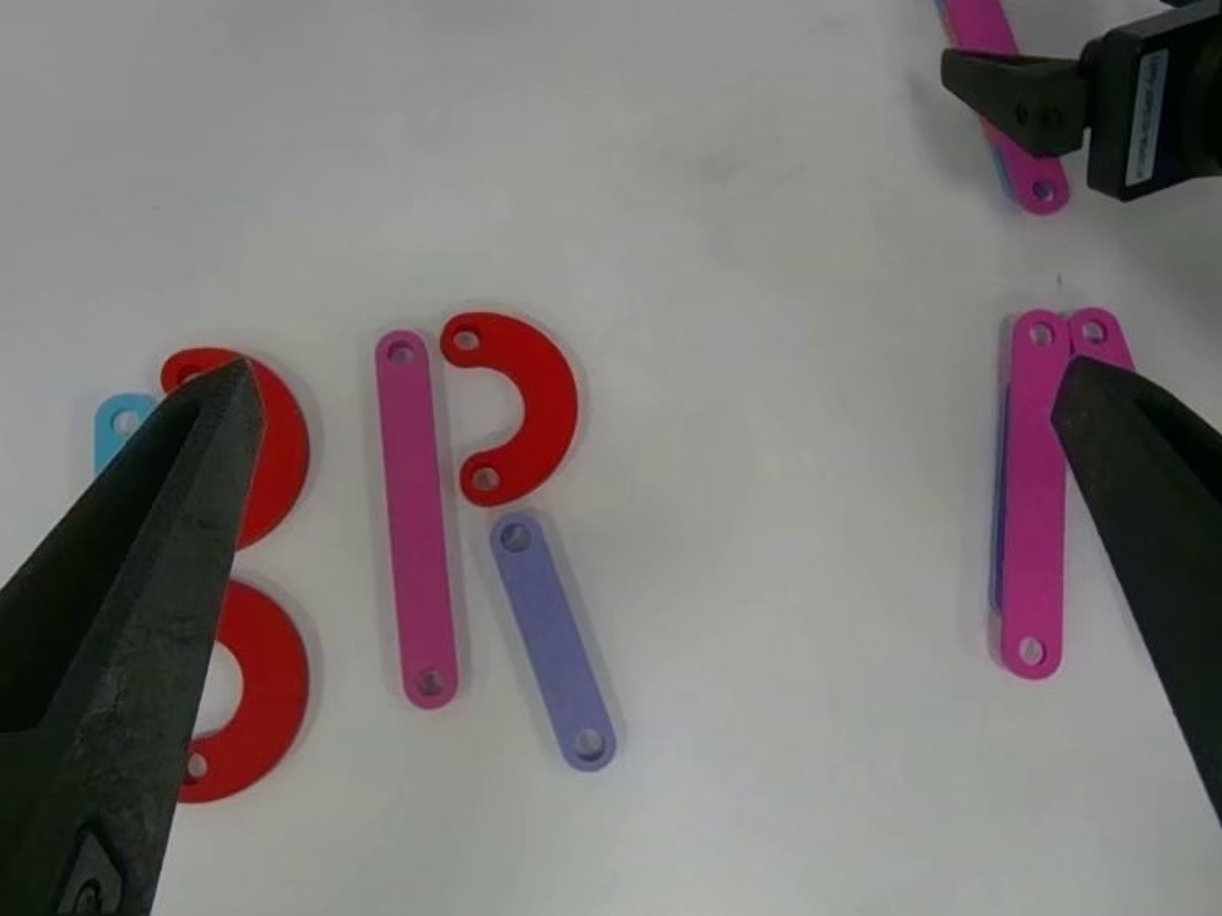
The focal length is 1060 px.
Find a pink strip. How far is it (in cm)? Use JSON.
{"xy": [404, 350], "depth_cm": 37.5}
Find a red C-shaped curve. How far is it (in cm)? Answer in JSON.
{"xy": [485, 342], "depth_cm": 37.6}
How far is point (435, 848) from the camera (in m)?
0.333
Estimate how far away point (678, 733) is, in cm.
34.5
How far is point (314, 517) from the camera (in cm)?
35.9
